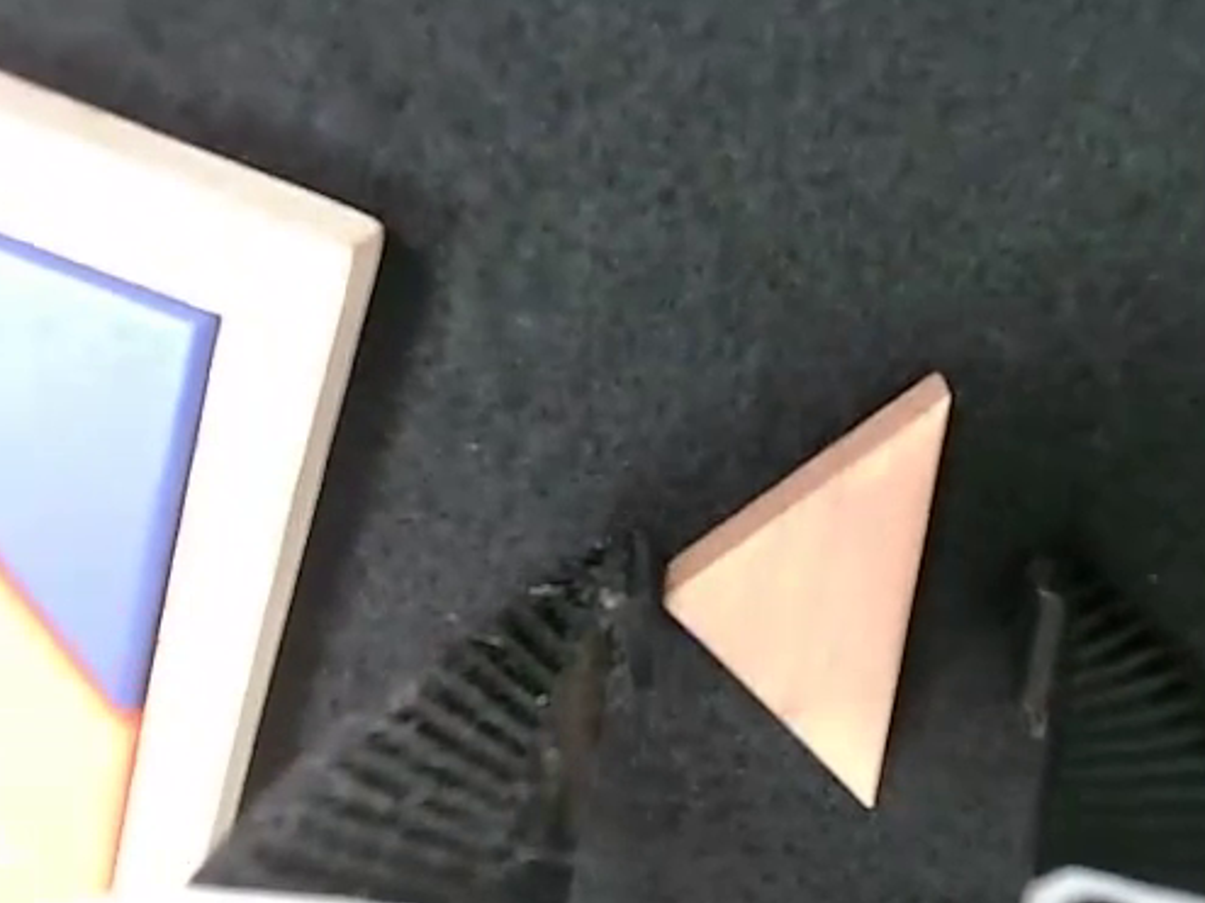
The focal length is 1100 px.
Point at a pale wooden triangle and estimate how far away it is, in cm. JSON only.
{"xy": [821, 582], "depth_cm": 11.4}
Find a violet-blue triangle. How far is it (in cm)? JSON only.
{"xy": [66, 424], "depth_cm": 10.8}
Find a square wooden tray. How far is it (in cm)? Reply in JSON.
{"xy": [286, 376], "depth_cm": 10.4}
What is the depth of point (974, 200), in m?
0.101
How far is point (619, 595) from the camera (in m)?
0.113
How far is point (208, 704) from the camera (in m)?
0.122
